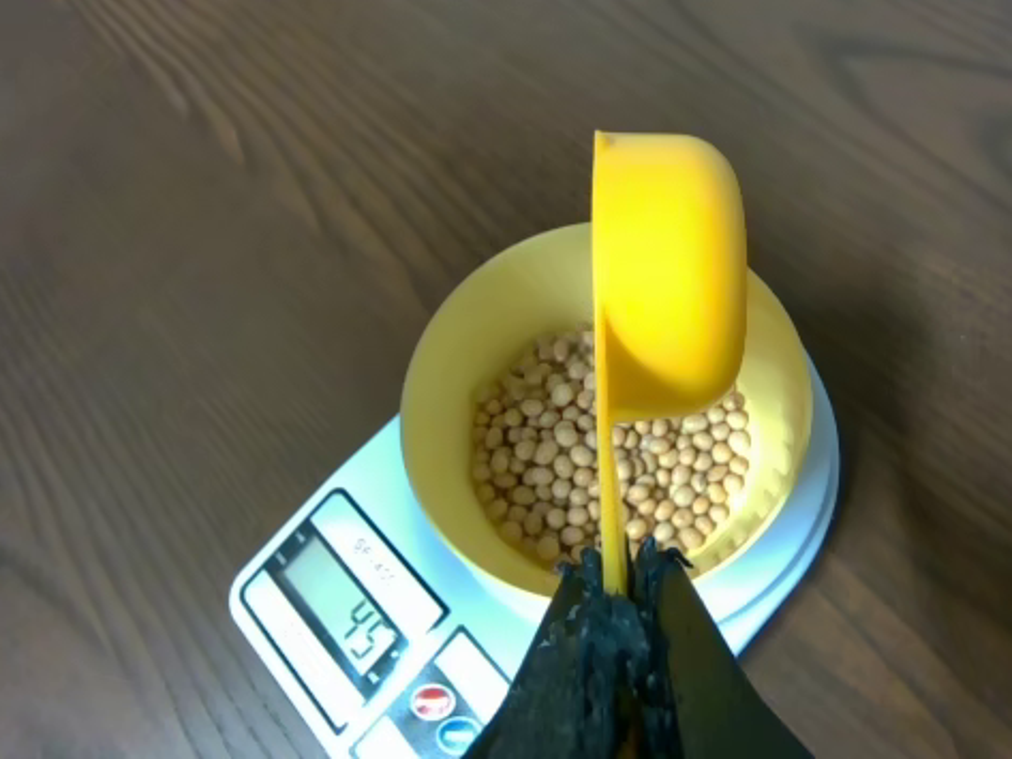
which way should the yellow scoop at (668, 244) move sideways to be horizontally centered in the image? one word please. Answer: Left
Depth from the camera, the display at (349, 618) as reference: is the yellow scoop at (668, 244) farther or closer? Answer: Closer
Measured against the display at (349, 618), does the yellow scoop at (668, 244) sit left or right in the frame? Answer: Right
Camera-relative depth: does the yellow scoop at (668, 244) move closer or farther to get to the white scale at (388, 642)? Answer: Farther
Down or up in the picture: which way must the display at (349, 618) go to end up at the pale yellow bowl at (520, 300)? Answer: Up
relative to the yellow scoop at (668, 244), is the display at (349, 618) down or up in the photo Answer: Down
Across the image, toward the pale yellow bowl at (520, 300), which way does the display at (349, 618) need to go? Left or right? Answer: Right
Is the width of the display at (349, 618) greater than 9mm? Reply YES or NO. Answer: YES
